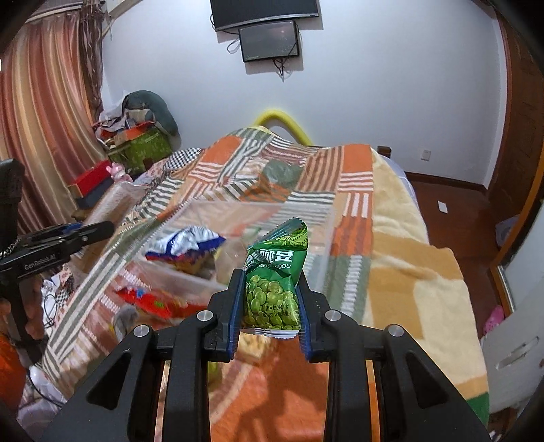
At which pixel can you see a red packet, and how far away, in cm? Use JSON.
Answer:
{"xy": [149, 300], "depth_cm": 17.6}

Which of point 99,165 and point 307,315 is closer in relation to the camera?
point 307,315

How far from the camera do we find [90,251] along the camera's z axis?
0.158 m

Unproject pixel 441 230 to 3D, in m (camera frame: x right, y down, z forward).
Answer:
(1.135, 0.030, 1.007)

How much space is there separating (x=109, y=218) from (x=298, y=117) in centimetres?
152.5

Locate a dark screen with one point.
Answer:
(270, 39)

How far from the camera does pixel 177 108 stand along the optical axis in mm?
1492

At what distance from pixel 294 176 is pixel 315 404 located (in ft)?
1.856

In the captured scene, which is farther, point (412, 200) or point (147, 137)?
point (147, 137)

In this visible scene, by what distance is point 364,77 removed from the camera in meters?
1.067

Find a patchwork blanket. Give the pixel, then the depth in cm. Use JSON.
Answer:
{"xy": [390, 272], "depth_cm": 24.5}

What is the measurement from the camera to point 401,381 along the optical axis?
39 millimetres

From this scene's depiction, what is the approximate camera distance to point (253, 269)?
10.6 centimetres

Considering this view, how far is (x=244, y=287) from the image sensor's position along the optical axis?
0.331ft

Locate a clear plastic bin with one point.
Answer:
[190,279]

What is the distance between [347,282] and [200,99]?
1722mm

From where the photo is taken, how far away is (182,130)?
163.1cm

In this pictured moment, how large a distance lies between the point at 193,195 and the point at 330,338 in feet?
2.166

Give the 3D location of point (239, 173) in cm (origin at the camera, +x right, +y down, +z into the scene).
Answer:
(-8.0, -15.9, 61.6)

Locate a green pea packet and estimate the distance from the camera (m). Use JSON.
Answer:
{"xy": [273, 282], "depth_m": 0.098}

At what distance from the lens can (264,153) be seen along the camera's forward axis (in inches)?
29.88

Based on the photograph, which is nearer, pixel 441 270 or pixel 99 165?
pixel 441 270
